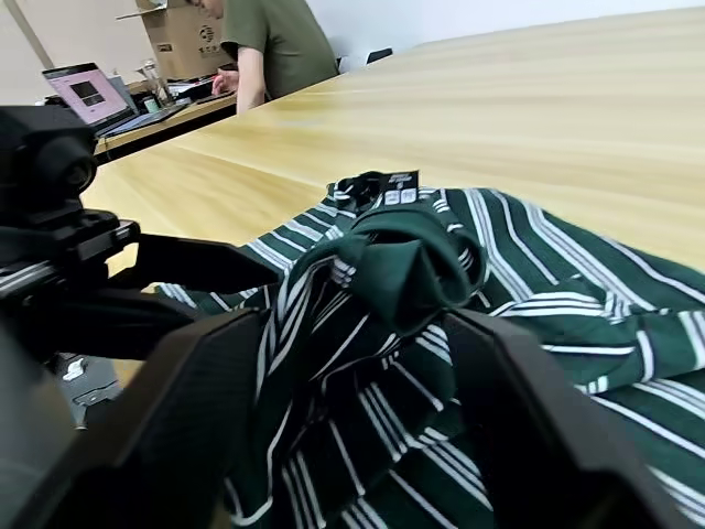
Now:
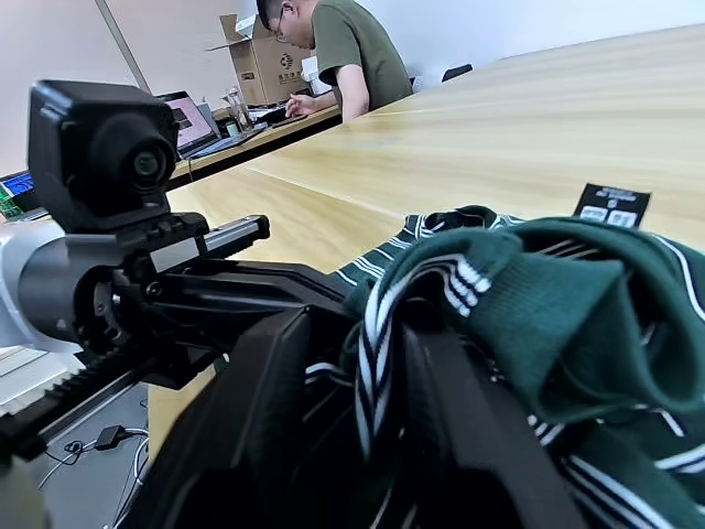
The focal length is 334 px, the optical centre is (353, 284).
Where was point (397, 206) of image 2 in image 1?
[322, 179]
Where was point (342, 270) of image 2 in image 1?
[273, 232]
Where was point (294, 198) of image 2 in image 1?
[226, 174]
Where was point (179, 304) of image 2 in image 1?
moved
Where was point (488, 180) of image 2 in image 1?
[396, 154]
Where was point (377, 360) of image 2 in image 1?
moved
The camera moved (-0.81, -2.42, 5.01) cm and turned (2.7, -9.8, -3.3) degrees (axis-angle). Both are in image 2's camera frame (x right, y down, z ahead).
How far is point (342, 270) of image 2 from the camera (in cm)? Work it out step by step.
In image 1: (273, 232)
Lens distortion: small
Corrected for the turn = (273, 232) rotated by (-2.7, 9.8, 3.3) degrees = (334, 246)
Parallax in y = 246 - 270 = -24 px
Pixels from centre = 246 - 284 = -38 px
Depth = (focal length * move down - pixels from centre * move ahead) / parallax = (334 * (-2.42) - (-38) * 5.01) / (-24) = (-808.28 - (-190.38)) / (-24) = -617.9 / (-24) = 25.7 cm
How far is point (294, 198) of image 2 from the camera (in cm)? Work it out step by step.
In image 1: (226, 174)
Lens distortion: small
Corrected for the turn = (226, 174) rotated by (-2.7, 9.8, 3.3) degrees = (295, 191)
Parallax in y = 191 - 198 = -7 px, too small to triangulate
Depth: about 45.7 cm
